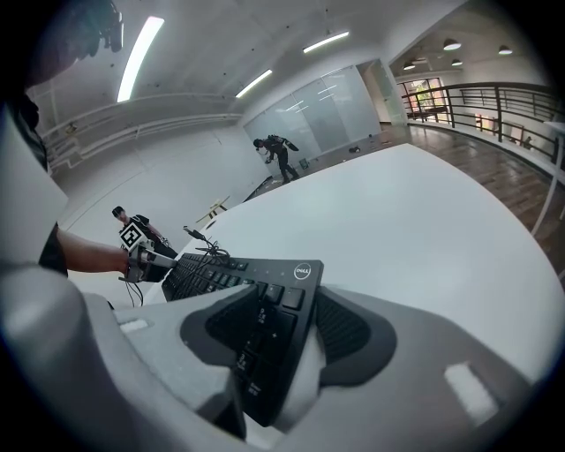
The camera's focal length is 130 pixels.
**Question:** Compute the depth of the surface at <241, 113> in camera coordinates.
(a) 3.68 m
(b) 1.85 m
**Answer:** a

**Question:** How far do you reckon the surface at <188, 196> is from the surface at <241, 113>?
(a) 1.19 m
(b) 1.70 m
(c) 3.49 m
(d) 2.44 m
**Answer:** c

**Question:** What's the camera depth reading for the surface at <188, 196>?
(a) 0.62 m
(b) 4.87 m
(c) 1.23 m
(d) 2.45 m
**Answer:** d

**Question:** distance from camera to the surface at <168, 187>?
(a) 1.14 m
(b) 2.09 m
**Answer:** b

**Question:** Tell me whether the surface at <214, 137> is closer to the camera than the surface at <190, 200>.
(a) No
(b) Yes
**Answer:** a

